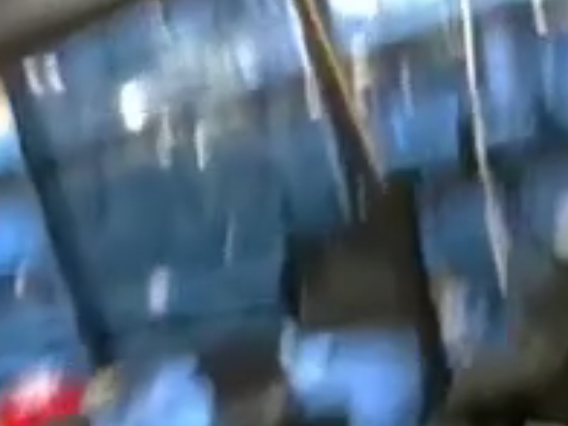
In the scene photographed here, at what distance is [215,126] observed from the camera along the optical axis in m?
4.01

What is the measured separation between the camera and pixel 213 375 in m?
2.59

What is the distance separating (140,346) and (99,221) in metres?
0.62

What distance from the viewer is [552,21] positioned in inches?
128.41

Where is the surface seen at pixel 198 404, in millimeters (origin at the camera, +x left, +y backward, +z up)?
(261, -2773, -576)

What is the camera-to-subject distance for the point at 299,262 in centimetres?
378.6

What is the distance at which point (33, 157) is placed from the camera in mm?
4398

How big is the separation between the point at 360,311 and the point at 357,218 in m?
0.38

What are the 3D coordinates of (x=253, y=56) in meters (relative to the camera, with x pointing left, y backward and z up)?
(0.134, -3.872, 0.626)

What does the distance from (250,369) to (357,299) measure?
115.6cm

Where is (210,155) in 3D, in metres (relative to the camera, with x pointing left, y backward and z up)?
(0.326, -4.048, 0.242)

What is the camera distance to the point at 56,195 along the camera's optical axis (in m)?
4.39

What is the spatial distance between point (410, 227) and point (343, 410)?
1068 mm

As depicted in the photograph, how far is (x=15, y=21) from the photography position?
4161 millimetres

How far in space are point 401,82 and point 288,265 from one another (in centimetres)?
84.2

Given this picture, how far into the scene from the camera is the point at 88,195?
170.46 inches

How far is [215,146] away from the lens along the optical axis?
402.8 centimetres
